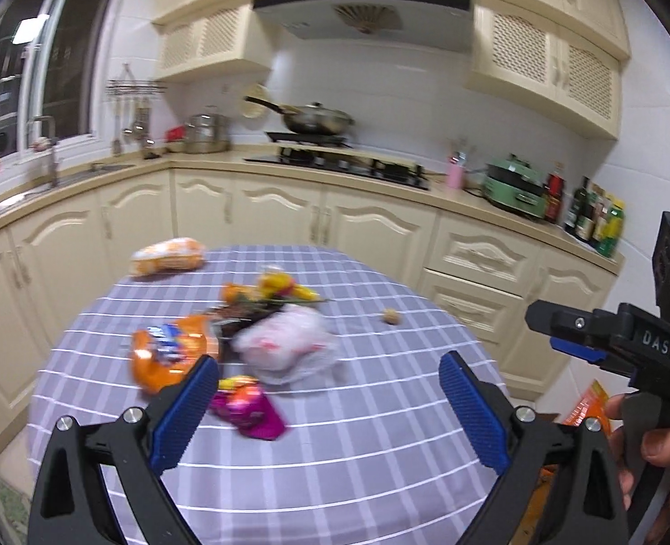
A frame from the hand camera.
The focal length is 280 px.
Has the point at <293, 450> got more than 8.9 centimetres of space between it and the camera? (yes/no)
yes
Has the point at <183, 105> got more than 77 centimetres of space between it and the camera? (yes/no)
yes
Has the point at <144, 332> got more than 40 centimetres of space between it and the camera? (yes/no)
no
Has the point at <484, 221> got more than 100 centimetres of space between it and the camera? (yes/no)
no
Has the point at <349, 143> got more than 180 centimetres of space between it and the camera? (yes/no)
no
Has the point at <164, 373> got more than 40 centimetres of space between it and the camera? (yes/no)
no
